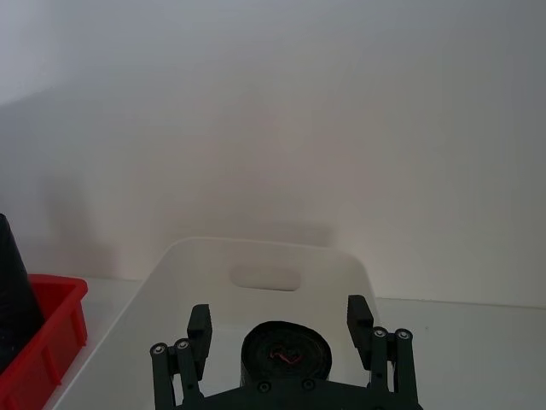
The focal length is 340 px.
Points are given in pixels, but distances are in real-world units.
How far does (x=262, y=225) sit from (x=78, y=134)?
0.238 meters

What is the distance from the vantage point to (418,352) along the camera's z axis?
37.2 centimetres

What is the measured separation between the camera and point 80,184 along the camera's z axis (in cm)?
40.9

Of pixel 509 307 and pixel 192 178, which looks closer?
pixel 192 178

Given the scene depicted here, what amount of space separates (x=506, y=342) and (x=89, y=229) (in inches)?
20.88

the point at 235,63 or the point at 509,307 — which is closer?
the point at 235,63

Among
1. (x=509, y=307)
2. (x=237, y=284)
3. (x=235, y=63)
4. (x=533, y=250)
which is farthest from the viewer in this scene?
(x=509, y=307)

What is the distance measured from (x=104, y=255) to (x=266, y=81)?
315mm

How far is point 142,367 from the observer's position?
0.274 metres

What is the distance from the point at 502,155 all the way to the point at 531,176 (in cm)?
4.3

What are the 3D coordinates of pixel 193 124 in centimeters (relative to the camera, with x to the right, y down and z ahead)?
(-8.7, -8.9, 36.8)

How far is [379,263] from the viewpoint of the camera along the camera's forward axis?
43.4 cm

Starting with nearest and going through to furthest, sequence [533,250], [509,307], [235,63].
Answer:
[235,63] → [533,250] → [509,307]

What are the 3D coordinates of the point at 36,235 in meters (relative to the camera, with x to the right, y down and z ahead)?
(-0.315, 0.040, 0.444)

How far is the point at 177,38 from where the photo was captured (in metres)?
0.331

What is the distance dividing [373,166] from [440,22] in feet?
0.484

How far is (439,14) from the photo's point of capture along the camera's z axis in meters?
0.301

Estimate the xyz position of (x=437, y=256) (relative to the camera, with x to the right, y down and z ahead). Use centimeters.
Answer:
(20.8, 6.5, 42.2)

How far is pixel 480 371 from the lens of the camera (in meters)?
0.355

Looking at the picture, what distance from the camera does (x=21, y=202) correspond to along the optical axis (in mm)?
424

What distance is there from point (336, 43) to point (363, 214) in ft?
0.630

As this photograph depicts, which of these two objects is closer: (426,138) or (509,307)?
(426,138)

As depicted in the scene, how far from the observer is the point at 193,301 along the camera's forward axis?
14.59 inches
